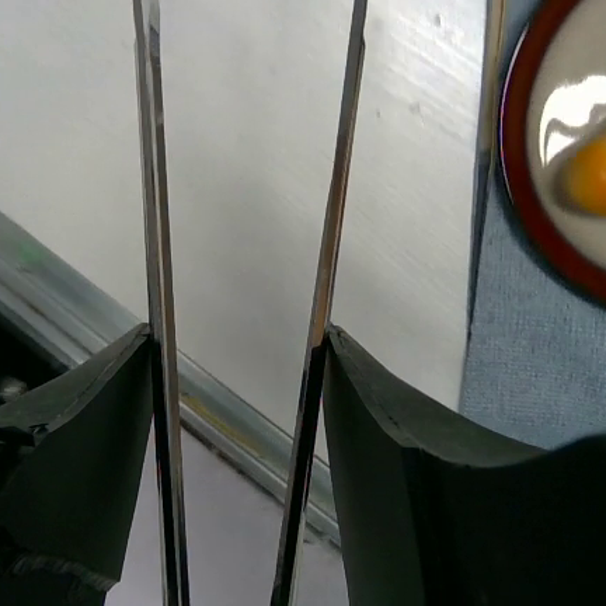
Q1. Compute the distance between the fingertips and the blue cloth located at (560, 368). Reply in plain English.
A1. Around 227 mm to the blue cloth.

